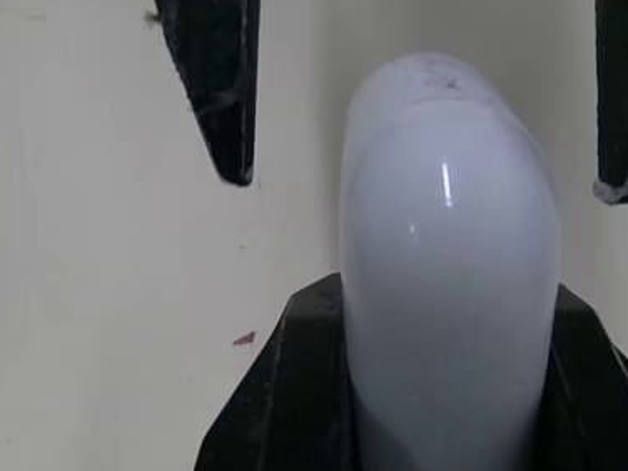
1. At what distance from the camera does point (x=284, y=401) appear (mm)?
64 mm
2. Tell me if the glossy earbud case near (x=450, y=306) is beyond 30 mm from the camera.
Yes
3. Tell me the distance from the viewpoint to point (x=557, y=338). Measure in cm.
6.9 cm
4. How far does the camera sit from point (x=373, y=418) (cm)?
6.7 cm
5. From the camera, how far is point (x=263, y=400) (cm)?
6.5 cm
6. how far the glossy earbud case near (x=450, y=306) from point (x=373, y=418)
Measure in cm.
1.6 cm
